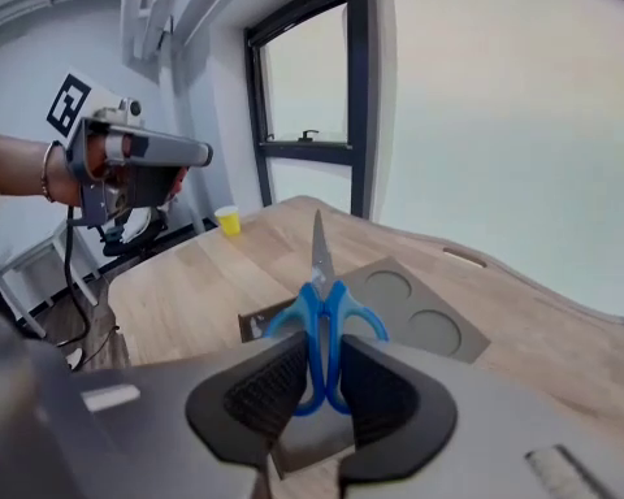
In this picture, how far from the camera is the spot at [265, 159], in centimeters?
The depth is 143.6 cm.
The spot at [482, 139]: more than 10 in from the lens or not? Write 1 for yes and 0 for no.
1
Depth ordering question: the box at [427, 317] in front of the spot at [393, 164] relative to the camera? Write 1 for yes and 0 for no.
1
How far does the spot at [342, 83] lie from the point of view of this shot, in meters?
It's about 0.779 m away.
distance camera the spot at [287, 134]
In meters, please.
Maybe 1.230 m.
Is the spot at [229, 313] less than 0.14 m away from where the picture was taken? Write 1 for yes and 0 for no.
0
